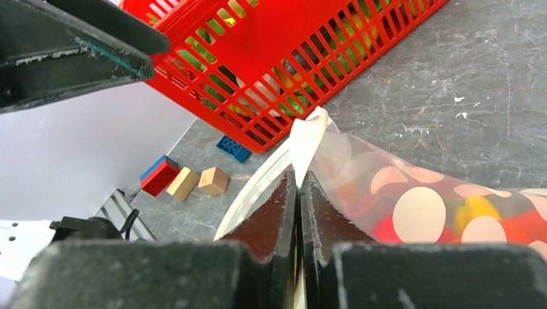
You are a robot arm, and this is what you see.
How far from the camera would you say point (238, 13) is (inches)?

Roughly 15.7 in

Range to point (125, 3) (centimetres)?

Roughly 59.8 cm

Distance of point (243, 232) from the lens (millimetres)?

Roughly 85 mm

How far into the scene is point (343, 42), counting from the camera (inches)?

Roughly 18.2 in

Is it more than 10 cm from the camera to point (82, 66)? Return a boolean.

True

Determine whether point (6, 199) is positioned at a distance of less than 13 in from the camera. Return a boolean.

False

